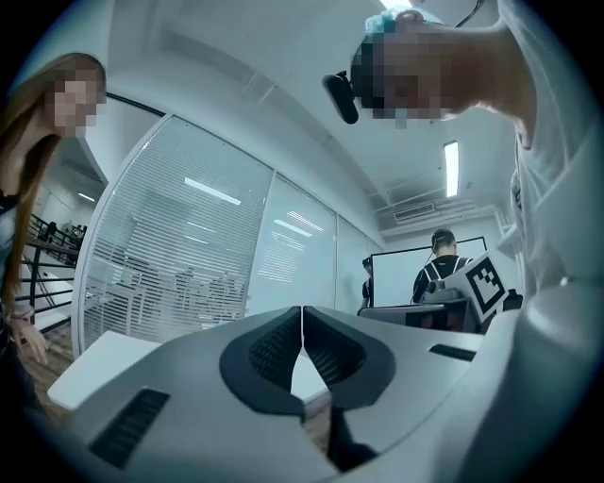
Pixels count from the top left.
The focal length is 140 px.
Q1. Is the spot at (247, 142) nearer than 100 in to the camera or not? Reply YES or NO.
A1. YES

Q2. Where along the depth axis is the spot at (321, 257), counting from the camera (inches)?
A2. 63.6

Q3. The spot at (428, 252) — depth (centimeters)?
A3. 117.6

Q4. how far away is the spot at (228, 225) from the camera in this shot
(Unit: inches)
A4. 38.1

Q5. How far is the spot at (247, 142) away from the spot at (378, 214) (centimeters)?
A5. 345.1

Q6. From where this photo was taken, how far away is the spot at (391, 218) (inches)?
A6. 132.2

